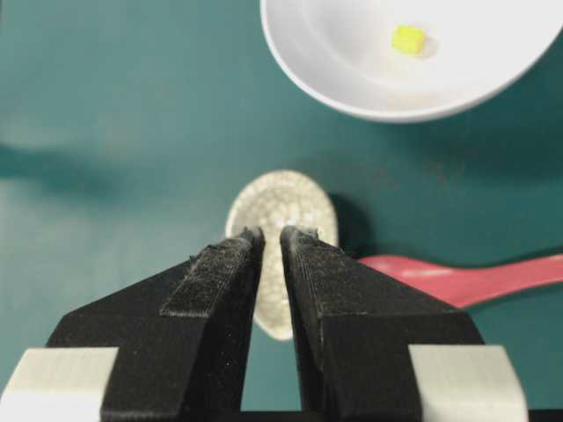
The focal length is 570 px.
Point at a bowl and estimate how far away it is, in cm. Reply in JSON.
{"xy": [331, 46], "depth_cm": 32.3}
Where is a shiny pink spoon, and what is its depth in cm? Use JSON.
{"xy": [462, 287], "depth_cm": 29.4}
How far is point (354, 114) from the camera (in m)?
0.27
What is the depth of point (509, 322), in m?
0.29
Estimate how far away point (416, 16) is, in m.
0.33
